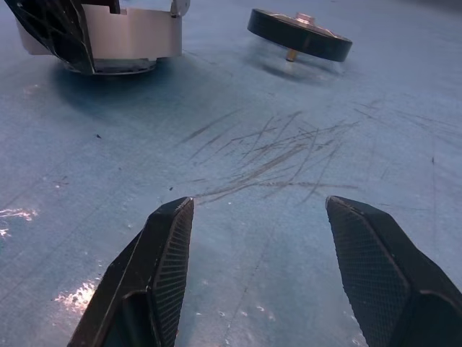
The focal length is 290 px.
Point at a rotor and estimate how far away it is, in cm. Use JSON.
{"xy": [300, 32], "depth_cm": 20.5}
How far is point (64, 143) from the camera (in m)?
0.152
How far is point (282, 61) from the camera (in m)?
0.248
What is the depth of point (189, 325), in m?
0.103
